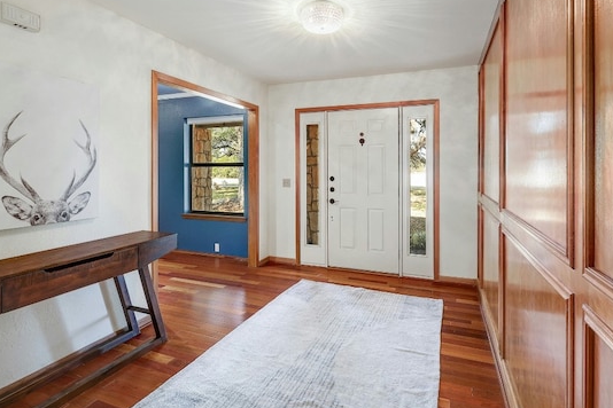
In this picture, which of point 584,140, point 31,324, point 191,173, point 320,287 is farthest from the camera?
point 191,173

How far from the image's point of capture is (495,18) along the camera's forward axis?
7.54ft

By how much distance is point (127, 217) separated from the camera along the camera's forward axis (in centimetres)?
268

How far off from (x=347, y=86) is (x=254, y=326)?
2.91m

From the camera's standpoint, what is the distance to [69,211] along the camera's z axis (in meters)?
2.25

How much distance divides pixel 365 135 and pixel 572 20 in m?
3.14

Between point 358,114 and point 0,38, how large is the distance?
3.18 m

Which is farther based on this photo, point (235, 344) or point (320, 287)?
point (320, 287)

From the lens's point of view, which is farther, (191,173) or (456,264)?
(191,173)

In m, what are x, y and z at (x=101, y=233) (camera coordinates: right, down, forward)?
(-1.45, 0.20, 2.48)

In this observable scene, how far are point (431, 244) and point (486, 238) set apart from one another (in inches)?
39.7

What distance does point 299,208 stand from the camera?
444 centimetres

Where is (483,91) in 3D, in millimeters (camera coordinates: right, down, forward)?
(1674, -1067, 3016)

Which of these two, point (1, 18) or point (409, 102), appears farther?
point (409, 102)

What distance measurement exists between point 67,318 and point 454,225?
3536mm

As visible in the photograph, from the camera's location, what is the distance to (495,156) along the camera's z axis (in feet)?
7.48

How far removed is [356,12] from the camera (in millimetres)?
2314

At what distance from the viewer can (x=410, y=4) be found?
2.18 metres

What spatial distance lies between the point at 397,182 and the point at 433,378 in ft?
7.55

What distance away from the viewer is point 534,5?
4.30 ft

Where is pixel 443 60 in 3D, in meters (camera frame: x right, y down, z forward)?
(1.42, -1.49, 3.31)

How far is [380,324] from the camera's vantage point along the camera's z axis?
277cm

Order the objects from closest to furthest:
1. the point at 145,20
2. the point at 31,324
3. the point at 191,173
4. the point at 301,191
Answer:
the point at 31,324
the point at 145,20
the point at 301,191
the point at 191,173
